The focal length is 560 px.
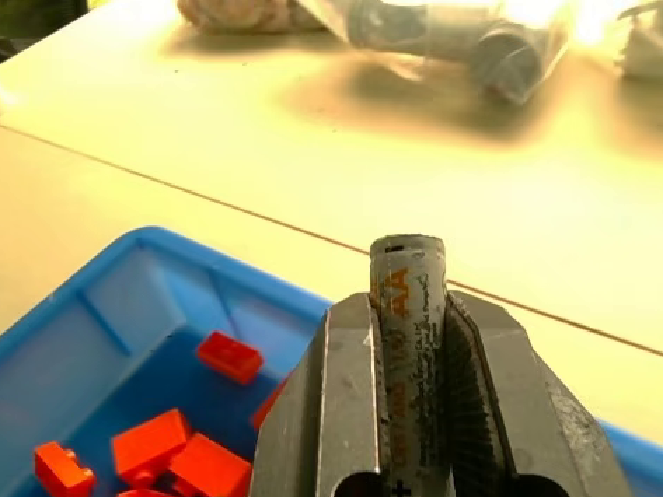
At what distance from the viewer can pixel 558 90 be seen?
353 millimetres

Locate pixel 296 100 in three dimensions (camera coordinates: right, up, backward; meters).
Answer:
(-0.026, 0.109, -0.415)

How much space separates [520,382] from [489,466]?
1.1 cm

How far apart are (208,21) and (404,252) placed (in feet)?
1.607

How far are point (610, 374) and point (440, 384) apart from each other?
160 millimetres

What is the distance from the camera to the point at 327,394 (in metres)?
0.066

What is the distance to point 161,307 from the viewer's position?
28.5 centimetres

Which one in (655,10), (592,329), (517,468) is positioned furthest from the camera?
(655,10)

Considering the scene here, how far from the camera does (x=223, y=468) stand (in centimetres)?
21.6

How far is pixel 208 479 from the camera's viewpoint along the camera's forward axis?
0.213 meters

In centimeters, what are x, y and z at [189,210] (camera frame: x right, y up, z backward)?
(-8.8, 2.3, -34.8)

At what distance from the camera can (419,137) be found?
348 millimetres

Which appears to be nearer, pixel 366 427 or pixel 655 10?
pixel 366 427

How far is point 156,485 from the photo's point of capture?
22.8cm

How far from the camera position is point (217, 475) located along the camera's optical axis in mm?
214

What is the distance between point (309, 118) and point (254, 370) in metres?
0.202

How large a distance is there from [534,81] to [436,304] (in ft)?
0.995

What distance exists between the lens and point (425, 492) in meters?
0.080

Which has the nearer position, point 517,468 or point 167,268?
point 517,468

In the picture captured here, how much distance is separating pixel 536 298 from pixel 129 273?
190mm

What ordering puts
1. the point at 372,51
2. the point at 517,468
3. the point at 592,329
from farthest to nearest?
the point at 372,51
the point at 592,329
the point at 517,468

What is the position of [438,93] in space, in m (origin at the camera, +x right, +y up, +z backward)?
(0.072, 0.105, -0.381)

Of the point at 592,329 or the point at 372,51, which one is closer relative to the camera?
the point at 592,329
